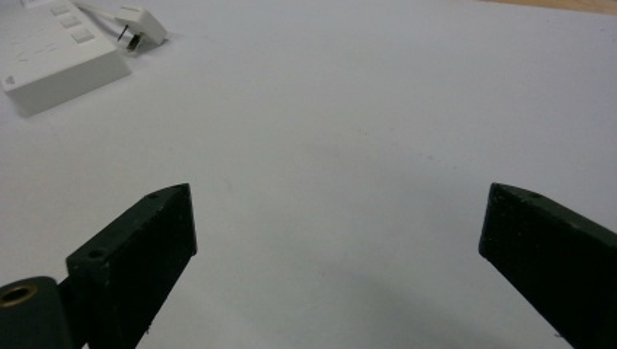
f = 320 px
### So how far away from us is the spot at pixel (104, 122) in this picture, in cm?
Depth: 23.6 cm.

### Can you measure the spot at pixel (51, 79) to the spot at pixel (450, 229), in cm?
Around 30.2 cm, point to point.

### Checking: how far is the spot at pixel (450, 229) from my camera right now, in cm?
Close to 15.5 cm.

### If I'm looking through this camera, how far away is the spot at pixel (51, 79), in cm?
24.5 cm.

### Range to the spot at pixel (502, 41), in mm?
Estimated at 264 mm.

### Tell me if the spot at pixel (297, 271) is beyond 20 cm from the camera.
No.

